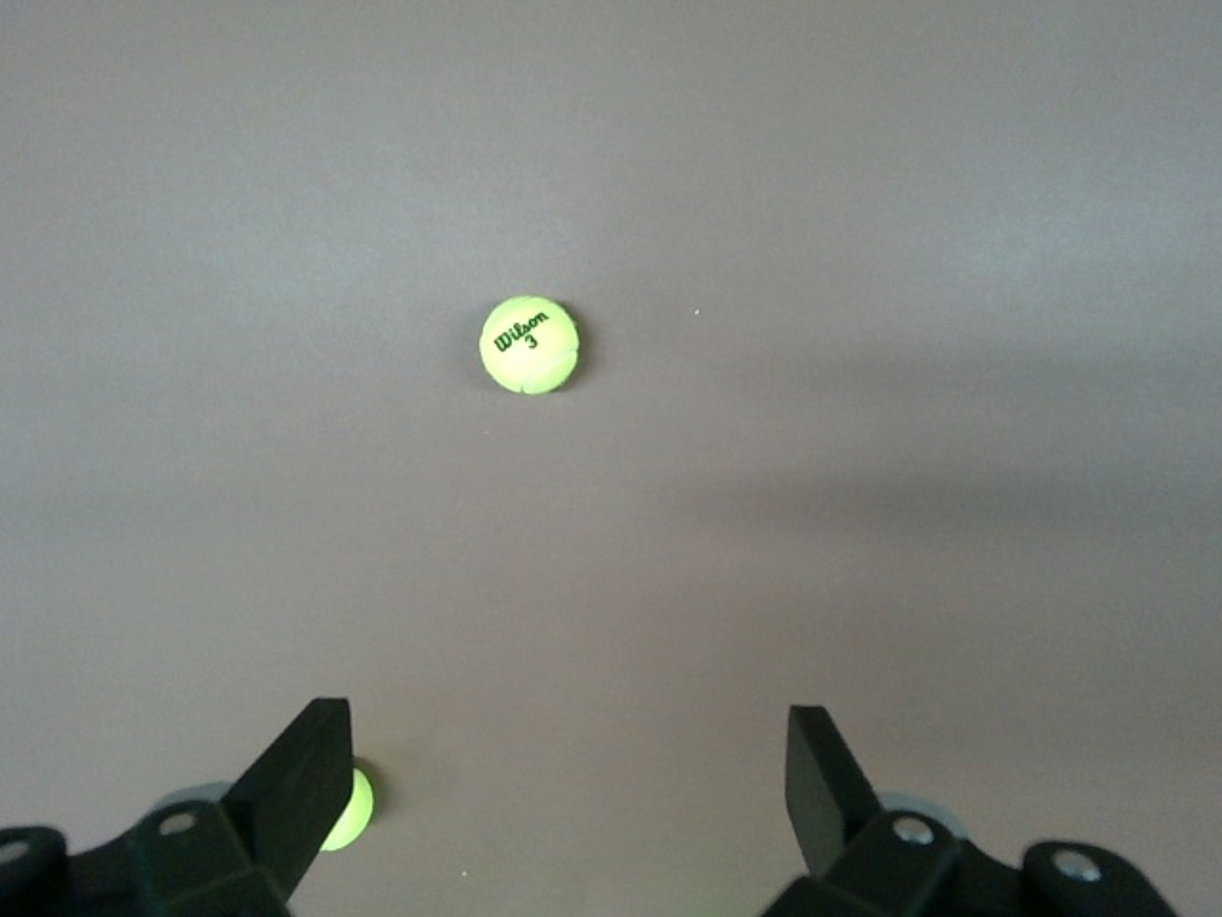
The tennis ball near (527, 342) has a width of 6.7 cm.
